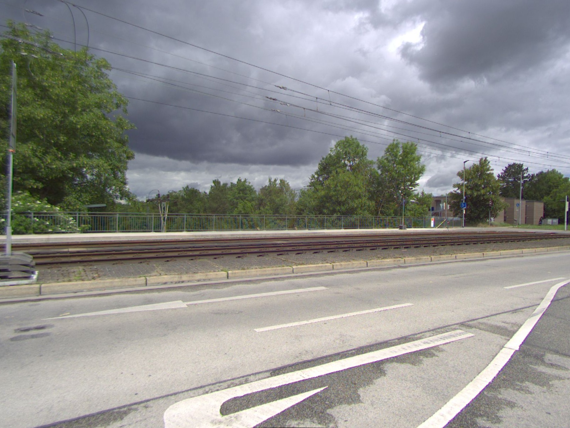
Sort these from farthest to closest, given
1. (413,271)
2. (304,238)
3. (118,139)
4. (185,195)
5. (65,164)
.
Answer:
(185,195) → (118,139) → (65,164) → (304,238) → (413,271)

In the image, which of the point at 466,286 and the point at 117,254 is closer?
the point at 466,286

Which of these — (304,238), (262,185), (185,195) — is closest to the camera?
(304,238)

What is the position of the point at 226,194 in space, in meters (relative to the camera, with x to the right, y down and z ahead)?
(-9.87, -3.12, 59.55)

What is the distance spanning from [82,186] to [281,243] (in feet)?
52.5

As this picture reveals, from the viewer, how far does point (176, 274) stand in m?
7.82

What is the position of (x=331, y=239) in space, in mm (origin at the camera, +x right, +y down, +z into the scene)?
(2203, 1142, 16631)

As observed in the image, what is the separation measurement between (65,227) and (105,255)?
11.9 m

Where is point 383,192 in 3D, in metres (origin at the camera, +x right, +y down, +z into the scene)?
(11.45, -2.43, 40.56)

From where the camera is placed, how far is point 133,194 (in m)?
26.3

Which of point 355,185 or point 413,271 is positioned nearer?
point 413,271

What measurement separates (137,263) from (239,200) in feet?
147

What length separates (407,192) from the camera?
41.2 meters

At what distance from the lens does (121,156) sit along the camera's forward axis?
1075 inches

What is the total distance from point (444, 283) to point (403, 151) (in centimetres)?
3378

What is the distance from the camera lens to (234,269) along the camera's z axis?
8491 millimetres

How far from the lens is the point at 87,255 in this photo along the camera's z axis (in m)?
10.1

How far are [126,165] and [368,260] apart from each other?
76.2 ft

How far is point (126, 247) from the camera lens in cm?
1185

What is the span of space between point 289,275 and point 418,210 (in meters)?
39.7

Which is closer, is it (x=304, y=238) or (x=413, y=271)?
(x=413, y=271)

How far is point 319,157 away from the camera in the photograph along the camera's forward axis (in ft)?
172

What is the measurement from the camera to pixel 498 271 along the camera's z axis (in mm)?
9532
